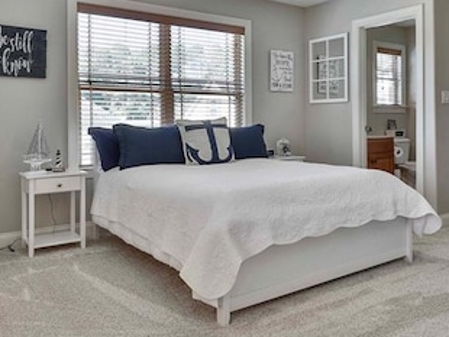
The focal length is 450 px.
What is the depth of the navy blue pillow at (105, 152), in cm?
370.9
